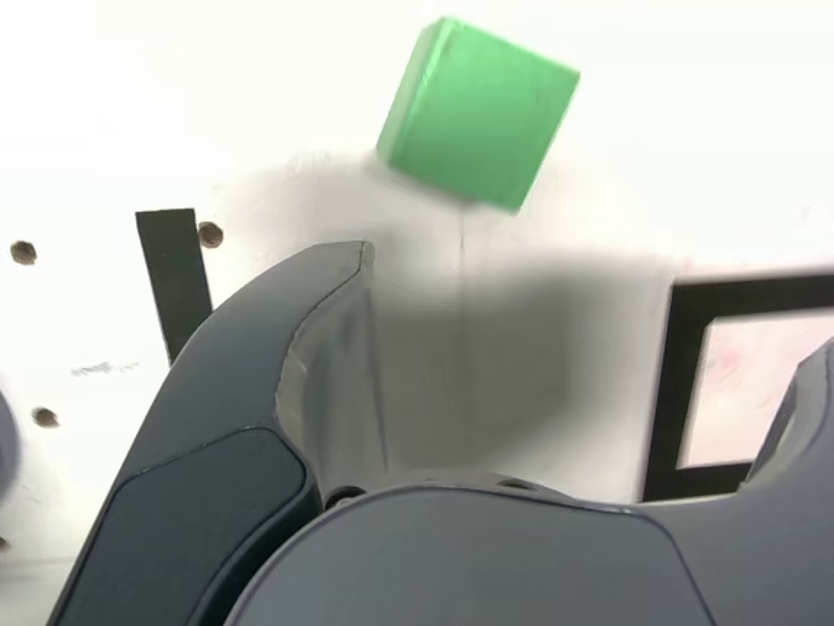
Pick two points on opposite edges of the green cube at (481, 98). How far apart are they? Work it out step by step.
Real span ≈ 4.1 cm
Edges: (441, 193), (506, 41)
Span in pixels = sqrt((506 - 441)^2 + (193 - 41)^2) = 165 px
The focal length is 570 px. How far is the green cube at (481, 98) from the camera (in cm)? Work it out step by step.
Depth = focal length * real span / span in pixels = 570 * 4.1 / 165 = 14.2 cm
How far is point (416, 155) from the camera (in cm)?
14.9
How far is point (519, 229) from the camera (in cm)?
20.1
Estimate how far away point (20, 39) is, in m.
0.168
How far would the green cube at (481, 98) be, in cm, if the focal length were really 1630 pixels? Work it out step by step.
Depth = focal length * real span / span in pixels = 1630 * 4.1 / 165 = 40.5 cm
